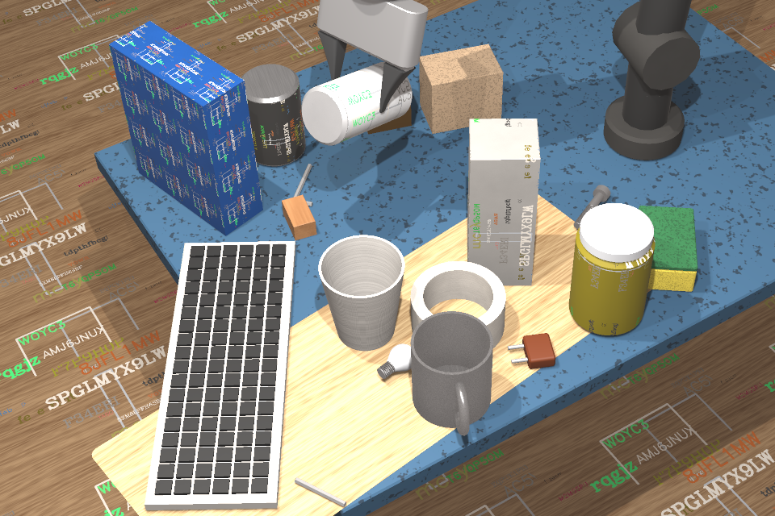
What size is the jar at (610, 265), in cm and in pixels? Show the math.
Actual size ≈ 14.6 cm
Edges: (599, 334), (621, 203)
Size in pixels = √((621 - 599)² + (334 - 203)²) = 133 px
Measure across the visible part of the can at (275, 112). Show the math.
Actual size ≈ 12.5 cm
Edges: (267, 64), (285, 164)
Size in pixels = √((285 - 267)² + (164 - 64)²) = 102 px
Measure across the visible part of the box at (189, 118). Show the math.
Actual size ≈ 23.5 cm
Edges: (169, 33), (215, 228)
Size in pixels = √((215 - 169)² + (228 - 33)²) = 200 px
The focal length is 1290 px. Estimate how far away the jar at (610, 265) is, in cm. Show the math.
Distance from the camera = focal length · actual size / size in pixels = 1290 · 14.6 / 133 = 141.6 cm
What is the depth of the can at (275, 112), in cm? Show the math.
Distance from the camera = focal length · actual size / size in pixels = 1290 · 12.5 / 102 = 158.1 cm
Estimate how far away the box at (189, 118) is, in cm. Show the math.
Distance from the camera = focal length · actual size / size in pixels = 1290 · 23.5 / 200 = 151.6 cm
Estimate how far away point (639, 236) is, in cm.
132.7
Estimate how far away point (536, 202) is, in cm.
136.6
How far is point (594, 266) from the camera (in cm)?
133.3
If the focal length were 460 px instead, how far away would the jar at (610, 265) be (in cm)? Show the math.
Distance from the camera = focal length · actual size / size in pixels = 460 · 14.6 / 133 = 50.5 cm
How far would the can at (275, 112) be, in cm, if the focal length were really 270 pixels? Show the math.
Distance from the camera = focal length · actual size / size in pixels = 270 · 12.5 / 102 = 33.1 cm
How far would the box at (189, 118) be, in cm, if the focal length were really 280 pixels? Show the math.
Distance from the camera = focal length · actual size / size in pixels = 280 · 23.5 / 200 = 32.9 cm
